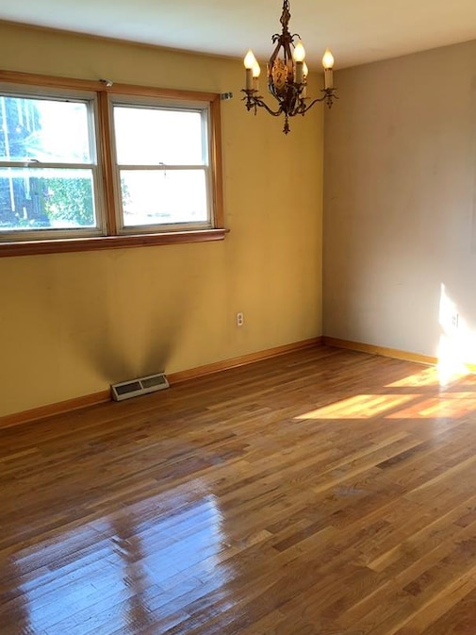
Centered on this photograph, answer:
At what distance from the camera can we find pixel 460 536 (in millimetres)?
2491

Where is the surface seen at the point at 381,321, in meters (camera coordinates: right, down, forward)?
(1.29, 0.04, 5.42)

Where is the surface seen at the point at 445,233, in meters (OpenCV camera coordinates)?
(1.66, -0.67, 4.84)

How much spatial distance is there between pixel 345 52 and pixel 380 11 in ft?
3.50

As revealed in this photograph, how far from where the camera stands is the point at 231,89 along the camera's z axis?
486 cm

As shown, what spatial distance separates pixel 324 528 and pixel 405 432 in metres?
1.27

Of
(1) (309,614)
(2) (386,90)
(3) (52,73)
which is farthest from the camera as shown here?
(2) (386,90)

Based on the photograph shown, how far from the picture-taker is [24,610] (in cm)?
209

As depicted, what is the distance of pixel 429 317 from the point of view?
5055mm

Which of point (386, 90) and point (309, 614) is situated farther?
point (386, 90)

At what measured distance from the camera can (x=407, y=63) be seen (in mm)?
4876

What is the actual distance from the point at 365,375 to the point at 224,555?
272 centimetres

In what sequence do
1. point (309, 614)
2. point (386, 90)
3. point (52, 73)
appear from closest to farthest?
point (309, 614) < point (52, 73) < point (386, 90)

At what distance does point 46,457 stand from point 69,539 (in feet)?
3.14

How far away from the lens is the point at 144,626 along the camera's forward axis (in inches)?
78.5

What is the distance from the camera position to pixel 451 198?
476 cm

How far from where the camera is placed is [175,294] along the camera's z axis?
4.71 meters

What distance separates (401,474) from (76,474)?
172cm

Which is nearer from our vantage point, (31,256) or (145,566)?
(145,566)

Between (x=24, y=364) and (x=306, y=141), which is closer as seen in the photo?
(x=24, y=364)

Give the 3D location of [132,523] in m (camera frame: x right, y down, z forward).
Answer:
(-0.48, 0.93, 2.67)

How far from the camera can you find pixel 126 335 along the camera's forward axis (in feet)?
14.6

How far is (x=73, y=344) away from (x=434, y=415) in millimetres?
2497
